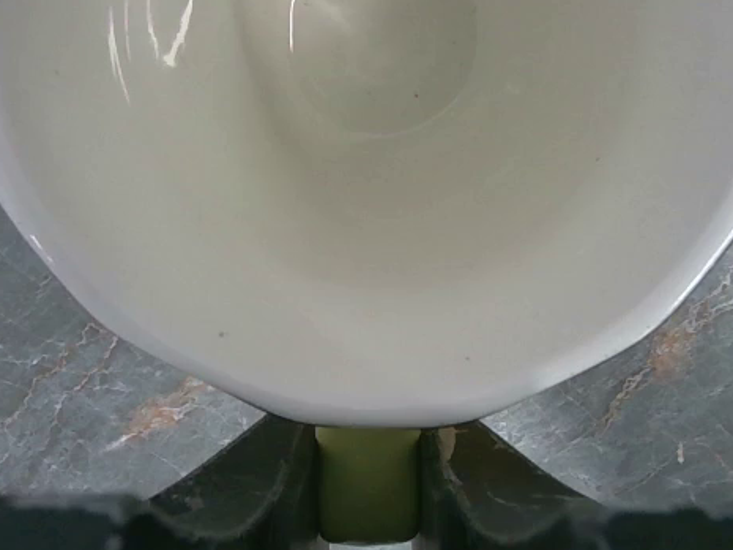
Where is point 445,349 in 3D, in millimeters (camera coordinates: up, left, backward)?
(-10, -10, -90)

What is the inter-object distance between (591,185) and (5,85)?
7.4 cm

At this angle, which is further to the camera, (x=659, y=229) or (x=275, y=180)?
(x=275, y=180)

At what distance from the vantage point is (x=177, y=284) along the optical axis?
0.09 m

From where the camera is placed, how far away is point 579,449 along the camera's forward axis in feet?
0.70

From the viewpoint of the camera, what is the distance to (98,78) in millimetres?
90

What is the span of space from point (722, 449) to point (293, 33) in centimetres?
17.7

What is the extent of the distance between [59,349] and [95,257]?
0.522ft

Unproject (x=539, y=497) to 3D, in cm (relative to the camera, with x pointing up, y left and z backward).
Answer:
(-2.5, -1.9, -7.5)

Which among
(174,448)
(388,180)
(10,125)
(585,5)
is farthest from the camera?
(174,448)

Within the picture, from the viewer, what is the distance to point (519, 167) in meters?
0.11

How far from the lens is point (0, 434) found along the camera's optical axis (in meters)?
0.23

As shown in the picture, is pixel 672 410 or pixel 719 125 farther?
pixel 672 410

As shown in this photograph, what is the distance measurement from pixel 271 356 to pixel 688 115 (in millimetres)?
59

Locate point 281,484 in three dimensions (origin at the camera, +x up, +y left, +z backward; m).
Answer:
(-0.024, 0.010, -0.077)

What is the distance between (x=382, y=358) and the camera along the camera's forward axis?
90 mm

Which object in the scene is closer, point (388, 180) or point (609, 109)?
point (609, 109)

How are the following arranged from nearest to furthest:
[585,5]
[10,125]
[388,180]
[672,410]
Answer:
[10,125] → [585,5] → [388,180] → [672,410]

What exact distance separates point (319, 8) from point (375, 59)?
0.048 ft

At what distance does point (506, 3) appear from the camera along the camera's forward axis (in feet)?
0.39

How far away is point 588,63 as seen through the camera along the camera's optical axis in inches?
3.94

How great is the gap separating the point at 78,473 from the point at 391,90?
180mm

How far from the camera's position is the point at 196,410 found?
22.4 cm
